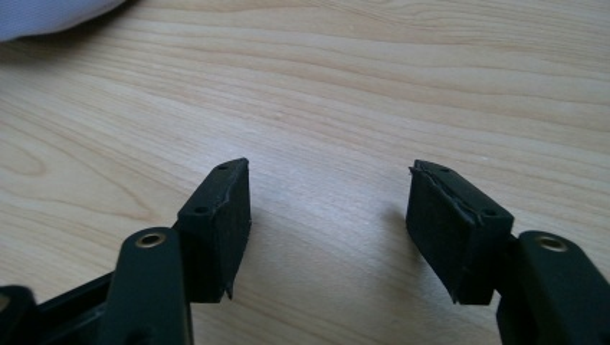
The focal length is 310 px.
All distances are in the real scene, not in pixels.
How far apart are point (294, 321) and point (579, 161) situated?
124mm

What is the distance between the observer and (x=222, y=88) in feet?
0.455

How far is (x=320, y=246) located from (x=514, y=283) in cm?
5.6

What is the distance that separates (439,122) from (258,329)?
0.105 metres

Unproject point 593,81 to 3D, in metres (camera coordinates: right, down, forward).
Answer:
(0.133, -0.042, 0.143)

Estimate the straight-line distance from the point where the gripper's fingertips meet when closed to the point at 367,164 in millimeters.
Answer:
20

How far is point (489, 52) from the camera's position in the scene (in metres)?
0.152

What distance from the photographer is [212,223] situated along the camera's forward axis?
64mm

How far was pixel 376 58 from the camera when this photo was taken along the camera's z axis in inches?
5.85

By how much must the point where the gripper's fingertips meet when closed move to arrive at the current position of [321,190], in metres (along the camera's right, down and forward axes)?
(-0.003, 0.000, 0.003)

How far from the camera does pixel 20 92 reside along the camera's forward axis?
13.7 cm

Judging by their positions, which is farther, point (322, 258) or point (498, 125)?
point (498, 125)

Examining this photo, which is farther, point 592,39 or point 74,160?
point 592,39

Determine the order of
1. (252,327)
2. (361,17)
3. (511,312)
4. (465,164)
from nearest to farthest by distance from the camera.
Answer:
(511,312) → (252,327) → (465,164) → (361,17)

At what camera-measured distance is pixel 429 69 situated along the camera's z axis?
0.145 m

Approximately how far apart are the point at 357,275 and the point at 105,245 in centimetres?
8.5

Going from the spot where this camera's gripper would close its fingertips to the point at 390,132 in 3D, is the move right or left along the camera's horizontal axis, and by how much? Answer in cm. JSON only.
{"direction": "right", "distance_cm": 2.6}

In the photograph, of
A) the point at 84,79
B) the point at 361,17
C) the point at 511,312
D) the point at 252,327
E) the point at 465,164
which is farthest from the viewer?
the point at 361,17

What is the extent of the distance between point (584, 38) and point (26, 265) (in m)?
0.258

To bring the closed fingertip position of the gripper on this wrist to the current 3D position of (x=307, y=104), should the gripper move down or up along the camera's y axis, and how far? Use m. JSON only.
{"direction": "up", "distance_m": 0.036}

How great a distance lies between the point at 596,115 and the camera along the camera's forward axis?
5.24 inches

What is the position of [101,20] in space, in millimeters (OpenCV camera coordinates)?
(-105, -79, 161)

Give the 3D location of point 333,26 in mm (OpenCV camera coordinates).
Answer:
(15, -75, 160)

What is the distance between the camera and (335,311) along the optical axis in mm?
95

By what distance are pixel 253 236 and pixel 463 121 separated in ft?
0.320

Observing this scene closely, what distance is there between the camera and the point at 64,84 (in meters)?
0.140
